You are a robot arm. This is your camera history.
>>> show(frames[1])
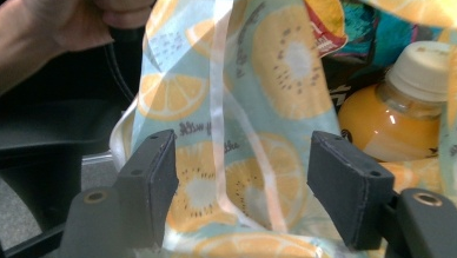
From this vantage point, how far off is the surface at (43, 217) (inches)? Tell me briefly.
Close to 13.8in.
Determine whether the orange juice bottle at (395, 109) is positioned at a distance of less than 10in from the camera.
yes
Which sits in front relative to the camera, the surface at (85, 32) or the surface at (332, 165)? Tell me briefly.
Going with the surface at (332, 165).
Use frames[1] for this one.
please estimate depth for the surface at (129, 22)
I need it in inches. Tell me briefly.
8.4in from the camera.
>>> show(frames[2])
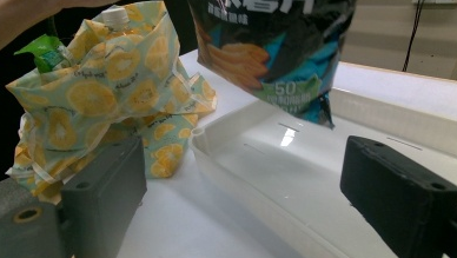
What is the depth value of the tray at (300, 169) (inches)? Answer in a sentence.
The camera is 10.8in from the tray at (300, 169).
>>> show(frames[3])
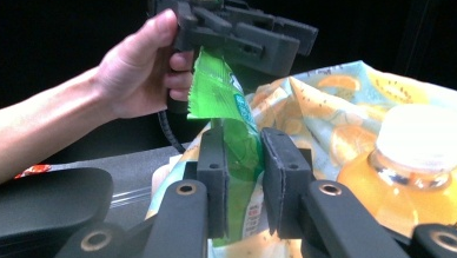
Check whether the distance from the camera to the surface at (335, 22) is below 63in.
yes
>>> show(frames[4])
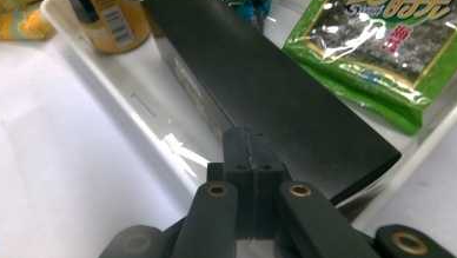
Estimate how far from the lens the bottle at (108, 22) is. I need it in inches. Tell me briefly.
Roughly 8.4in from the viewpoint.
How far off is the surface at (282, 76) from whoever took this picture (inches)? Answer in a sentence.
The surface at (282, 76) sits about 5.8in away.
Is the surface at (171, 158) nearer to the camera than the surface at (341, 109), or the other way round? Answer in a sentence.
The surface at (341, 109) is the nearer one.
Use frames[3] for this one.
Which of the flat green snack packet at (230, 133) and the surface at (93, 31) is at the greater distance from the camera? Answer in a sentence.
The surface at (93, 31) is more distant.
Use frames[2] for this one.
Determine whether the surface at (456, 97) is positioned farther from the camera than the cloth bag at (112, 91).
yes
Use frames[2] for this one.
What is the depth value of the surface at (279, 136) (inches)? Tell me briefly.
Roughly 12.8in.
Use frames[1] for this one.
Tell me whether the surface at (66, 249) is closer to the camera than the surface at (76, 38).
yes
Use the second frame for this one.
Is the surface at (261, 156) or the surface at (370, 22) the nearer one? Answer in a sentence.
The surface at (261, 156) sits closer.
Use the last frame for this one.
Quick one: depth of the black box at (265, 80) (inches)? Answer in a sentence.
The black box at (265, 80) sits about 5.8in away.
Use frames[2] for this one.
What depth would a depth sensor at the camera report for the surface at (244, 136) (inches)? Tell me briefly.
Around 13.1in.
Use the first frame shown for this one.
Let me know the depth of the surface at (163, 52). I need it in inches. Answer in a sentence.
It's 4.9in away.
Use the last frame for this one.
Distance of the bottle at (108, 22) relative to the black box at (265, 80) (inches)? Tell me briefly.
6.0in or so.
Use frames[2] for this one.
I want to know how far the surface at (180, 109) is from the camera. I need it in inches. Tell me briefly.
Estimated at 14.1in.
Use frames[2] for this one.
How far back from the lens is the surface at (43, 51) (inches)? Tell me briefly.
Maybe 12.4in.
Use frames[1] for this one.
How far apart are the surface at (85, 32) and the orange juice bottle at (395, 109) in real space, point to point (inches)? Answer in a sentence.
It's about 9.7in.
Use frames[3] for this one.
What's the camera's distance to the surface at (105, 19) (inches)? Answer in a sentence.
It's about 38.8in away.
